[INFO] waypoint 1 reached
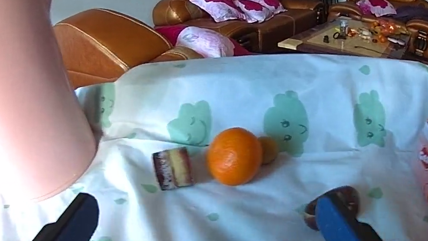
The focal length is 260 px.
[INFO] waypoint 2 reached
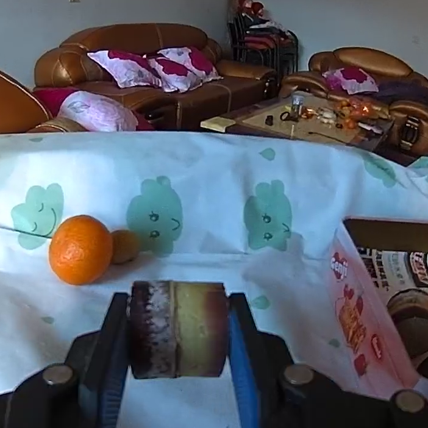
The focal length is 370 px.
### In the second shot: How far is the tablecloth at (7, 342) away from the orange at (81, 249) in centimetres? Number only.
7.6

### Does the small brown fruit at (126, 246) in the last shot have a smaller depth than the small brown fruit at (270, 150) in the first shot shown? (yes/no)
no

